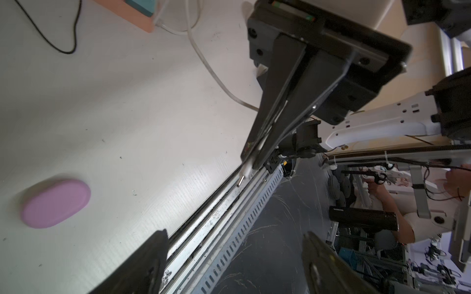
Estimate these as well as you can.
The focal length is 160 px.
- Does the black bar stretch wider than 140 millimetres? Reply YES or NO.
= NO
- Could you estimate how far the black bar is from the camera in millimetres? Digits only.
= 661
